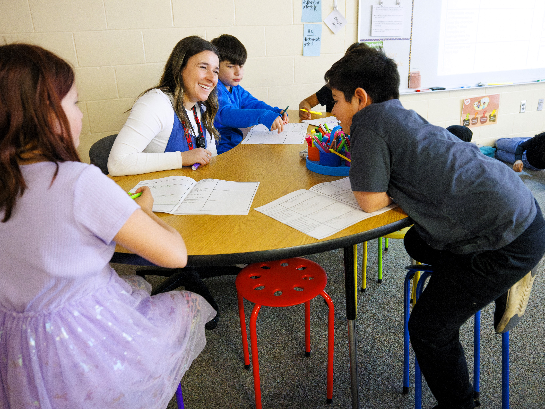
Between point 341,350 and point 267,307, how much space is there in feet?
1.38

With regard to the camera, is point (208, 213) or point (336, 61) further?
point (336, 61)

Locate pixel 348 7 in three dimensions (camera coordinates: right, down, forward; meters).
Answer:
(0.59, -1.51, 3.05)

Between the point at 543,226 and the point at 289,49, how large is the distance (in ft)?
7.87

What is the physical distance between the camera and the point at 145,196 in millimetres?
1070

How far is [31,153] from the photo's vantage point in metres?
0.74

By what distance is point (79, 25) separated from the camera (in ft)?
8.36

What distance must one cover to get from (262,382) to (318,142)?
2.91 ft

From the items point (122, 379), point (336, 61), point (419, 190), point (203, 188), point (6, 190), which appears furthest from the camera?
point (336, 61)

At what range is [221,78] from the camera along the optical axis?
2323mm

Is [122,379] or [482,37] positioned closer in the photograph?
[122,379]

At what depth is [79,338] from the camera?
2.60 ft

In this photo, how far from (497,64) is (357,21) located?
1.56 metres

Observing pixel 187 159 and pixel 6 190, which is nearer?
pixel 6 190

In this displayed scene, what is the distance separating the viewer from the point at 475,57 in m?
3.61

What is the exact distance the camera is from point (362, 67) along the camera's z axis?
111 cm

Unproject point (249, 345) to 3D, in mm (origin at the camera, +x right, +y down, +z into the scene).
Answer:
(-94, 581, 1648)

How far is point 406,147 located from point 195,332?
0.72 meters

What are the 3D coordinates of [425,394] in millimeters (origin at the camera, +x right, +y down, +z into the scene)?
(526, 652, 1364)

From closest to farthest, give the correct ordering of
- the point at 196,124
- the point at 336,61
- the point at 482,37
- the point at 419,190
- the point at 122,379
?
the point at 122,379 → the point at 419,190 → the point at 196,124 → the point at 336,61 → the point at 482,37

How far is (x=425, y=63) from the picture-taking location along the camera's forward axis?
349 centimetres

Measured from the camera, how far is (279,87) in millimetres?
3103

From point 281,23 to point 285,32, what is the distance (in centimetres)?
6
